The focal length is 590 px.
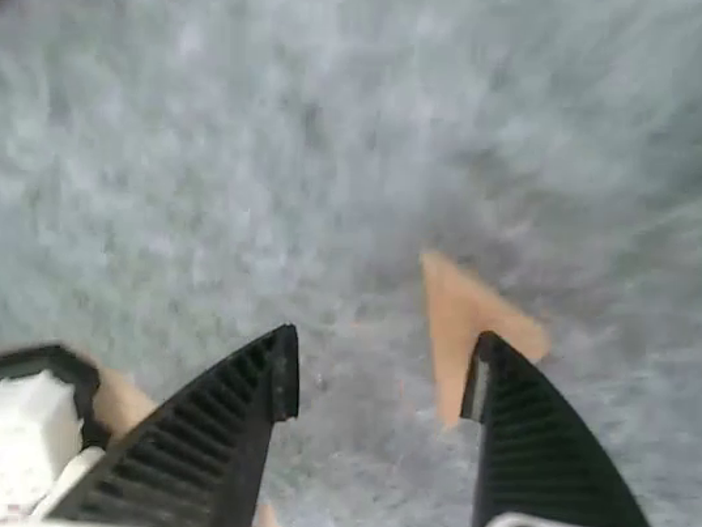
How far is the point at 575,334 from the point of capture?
0.412 feet

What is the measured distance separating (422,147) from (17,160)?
8.6cm

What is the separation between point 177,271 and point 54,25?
5.6cm

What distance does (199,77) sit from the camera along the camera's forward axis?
0.351ft

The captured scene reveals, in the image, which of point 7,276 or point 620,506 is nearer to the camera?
point 620,506

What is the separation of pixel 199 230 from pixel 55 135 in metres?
0.034

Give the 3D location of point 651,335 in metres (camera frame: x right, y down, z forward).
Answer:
(0.062, 0.015, 0.122)

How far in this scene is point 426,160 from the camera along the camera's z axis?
0.109 meters

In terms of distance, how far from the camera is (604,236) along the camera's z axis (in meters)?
0.111

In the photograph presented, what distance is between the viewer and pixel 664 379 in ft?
0.422

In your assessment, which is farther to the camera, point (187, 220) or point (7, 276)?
point (7, 276)

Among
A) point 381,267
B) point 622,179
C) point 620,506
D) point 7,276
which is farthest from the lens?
point 7,276

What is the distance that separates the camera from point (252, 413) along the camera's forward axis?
10.2cm

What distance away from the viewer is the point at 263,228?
0.124 metres

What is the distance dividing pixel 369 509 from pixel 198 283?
0.090 metres

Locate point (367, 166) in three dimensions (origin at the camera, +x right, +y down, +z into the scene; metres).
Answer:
(0.003, -0.018, 0.112)

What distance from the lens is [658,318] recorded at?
12.0 centimetres

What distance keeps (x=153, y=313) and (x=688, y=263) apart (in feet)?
0.384

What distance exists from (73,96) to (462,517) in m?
0.148

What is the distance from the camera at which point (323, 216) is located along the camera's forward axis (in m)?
0.120

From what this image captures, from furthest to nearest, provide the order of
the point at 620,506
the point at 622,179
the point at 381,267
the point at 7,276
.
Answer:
the point at 7,276 → the point at 381,267 → the point at 622,179 → the point at 620,506

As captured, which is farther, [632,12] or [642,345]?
[642,345]

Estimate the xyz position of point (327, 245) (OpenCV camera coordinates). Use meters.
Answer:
(-0.005, -0.004, 0.124)
